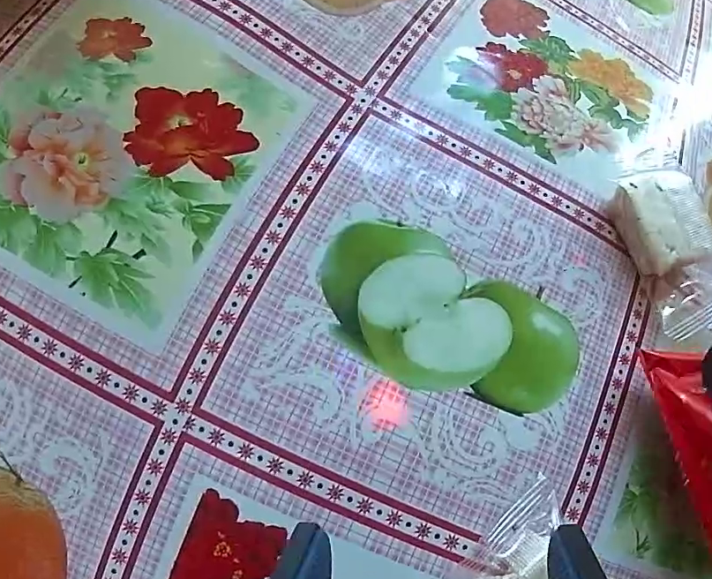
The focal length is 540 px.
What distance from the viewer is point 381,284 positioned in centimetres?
16.4

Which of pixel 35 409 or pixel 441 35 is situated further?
pixel 441 35

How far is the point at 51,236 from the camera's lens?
14.0 centimetres

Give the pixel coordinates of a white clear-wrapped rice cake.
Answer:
(661, 221)

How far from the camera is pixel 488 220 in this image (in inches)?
7.00

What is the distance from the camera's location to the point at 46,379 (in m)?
0.13

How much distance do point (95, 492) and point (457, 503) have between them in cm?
10.4

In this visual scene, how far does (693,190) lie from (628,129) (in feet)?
0.15

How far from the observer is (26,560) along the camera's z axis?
11.9 centimetres

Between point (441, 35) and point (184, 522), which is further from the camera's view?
point (441, 35)

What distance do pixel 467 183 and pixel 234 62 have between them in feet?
0.29

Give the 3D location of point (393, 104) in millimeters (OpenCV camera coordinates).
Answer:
(11, -66, 185)

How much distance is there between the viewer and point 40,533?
12.2 cm

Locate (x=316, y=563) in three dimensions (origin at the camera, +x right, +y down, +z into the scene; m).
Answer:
(-0.009, 0.053, 0.098)

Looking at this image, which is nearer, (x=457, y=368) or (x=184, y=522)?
(x=184, y=522)

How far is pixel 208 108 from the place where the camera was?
16.3 centimetres

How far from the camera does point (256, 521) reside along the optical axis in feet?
0.45

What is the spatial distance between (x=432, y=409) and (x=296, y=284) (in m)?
0.05
